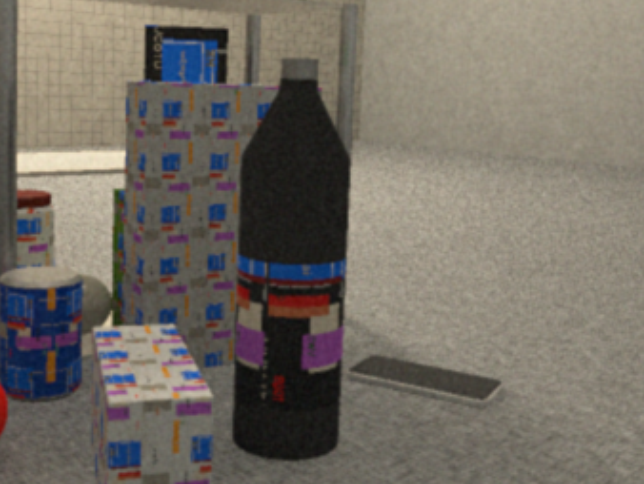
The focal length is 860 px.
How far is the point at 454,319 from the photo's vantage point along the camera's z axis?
112.7 centimetres

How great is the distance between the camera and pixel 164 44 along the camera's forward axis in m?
1.006

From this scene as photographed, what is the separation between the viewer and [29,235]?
104.4cm

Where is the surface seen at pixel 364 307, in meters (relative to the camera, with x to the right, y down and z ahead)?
(0.056, 0.086, 1.161)

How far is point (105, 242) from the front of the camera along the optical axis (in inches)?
59.80

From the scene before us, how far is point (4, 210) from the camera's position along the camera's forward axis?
0.796 m

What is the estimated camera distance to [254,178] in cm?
65.7

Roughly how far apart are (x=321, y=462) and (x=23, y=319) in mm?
288

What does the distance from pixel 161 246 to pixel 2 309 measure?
0.158 meters

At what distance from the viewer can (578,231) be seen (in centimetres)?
189.0

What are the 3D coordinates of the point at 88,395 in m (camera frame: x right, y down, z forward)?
(-0.215, 0.141, 0.795)

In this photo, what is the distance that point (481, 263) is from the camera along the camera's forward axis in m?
1.491

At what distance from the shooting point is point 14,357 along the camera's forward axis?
0.761m

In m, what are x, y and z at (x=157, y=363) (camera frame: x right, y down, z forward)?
(-0.115, 0.084, 0.603)
